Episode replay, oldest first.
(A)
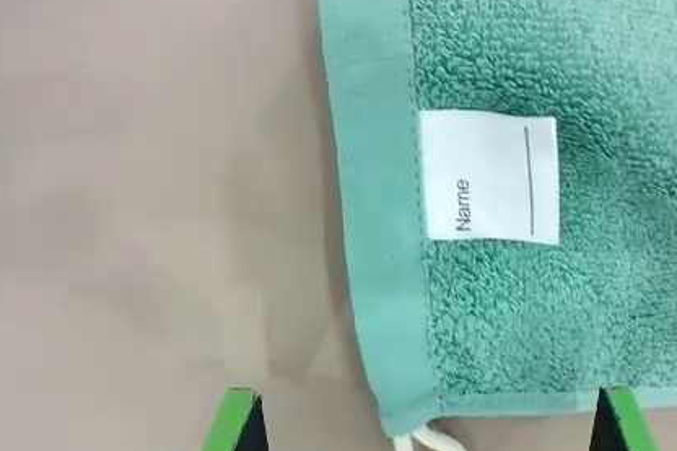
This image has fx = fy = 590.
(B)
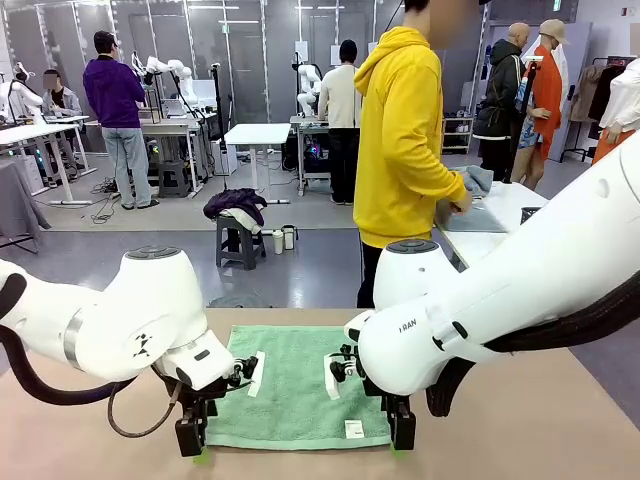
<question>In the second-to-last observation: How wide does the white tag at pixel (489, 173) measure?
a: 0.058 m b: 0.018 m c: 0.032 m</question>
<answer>c</answer>
